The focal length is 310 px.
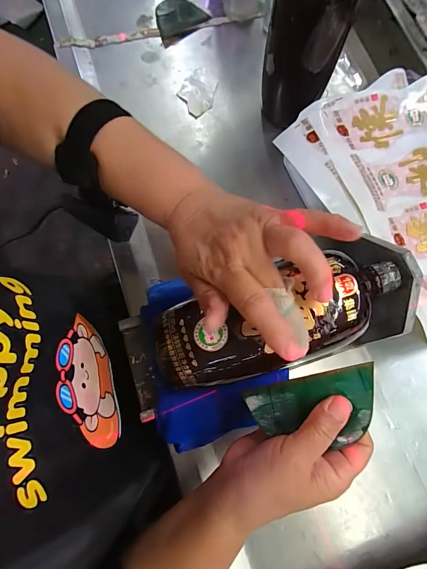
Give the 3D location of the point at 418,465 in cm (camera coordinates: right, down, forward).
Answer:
(21.9, 19.4, 30.9)

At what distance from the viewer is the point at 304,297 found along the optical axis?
0.222 meters

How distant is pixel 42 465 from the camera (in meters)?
0.197

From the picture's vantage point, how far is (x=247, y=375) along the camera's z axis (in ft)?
0.841

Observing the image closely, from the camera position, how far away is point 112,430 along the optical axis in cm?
28.1

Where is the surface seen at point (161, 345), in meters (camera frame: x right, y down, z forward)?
(-0.044, 0.052, 0.262)

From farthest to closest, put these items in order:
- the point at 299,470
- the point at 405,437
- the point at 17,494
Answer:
the point at 405,437 → the point at 299,470 → the point at 17,494

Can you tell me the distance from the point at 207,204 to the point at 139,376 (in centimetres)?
18.6

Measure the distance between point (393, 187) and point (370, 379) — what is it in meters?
0.246

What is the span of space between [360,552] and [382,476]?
0.073 m

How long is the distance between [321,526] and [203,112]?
0.517 meters

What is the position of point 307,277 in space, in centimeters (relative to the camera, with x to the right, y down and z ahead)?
(5.9, -0.3, 19.3)

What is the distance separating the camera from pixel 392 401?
1.091 ft

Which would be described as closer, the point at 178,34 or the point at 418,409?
the point at 418,409

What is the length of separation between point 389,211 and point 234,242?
22.6 cm

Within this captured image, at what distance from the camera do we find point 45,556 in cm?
15.9

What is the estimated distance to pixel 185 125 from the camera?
44.3 cm

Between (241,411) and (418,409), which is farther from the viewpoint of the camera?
(418,409)

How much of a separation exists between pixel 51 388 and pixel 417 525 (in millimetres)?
370

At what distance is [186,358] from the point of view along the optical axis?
0.778 feet

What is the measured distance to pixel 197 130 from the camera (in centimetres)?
44.1

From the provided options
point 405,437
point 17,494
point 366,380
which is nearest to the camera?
point 17,494

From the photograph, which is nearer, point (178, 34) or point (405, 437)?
point (405, 437)
